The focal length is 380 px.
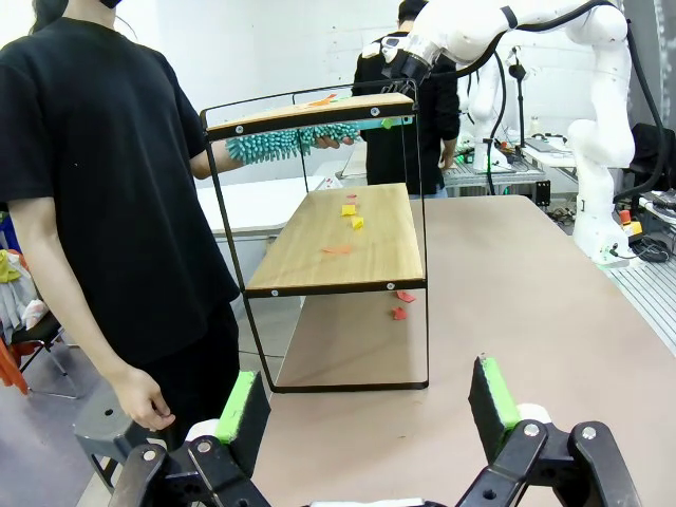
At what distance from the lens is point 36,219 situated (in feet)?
1.26

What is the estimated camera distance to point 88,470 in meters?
1.20

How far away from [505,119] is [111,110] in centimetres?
297.8

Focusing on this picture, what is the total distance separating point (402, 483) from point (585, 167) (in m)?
0.94

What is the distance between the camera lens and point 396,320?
60.8 cm

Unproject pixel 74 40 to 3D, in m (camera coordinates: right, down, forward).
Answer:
(-0.402, -0.343, 0.383)

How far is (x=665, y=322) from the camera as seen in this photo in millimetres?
647

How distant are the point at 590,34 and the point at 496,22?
0.896ft

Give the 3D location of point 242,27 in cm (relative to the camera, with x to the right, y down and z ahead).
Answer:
(-86.5, -204.0, 265.4)

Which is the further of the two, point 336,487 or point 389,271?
point 389,271

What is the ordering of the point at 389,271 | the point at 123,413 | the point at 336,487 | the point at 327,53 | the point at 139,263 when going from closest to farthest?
the point at 336,487 < the point at 389,271 < the point at 139,263 < the point at 123,413 < the point at 327,53

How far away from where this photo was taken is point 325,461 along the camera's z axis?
38.0cm

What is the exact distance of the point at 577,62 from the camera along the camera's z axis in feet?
9.14

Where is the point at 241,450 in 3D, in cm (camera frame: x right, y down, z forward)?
(-3.3, 5.6, 10.8)

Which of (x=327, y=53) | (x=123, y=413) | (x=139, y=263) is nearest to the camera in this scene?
(x=139, y=263)

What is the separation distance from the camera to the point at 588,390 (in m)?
0.40

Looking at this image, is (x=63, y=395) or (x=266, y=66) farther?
(x=266, y=66)

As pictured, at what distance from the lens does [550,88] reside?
2.94 m

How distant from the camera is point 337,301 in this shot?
0.68 meters

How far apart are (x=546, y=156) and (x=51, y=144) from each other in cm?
223.1

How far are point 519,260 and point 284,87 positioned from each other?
3.11m

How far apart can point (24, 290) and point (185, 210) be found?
1.72 metres

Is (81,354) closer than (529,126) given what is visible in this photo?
Yes
